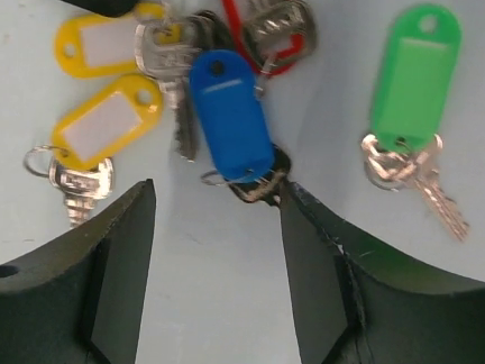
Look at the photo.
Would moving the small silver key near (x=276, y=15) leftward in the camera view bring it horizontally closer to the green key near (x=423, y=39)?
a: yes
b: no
b
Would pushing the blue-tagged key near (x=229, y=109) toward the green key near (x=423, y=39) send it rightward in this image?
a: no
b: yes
b
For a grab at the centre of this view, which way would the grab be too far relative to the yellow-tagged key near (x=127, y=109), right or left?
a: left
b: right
b
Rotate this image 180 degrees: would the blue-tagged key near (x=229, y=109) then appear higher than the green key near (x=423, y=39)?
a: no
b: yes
b
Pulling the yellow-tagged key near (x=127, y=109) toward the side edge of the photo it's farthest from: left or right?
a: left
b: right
b
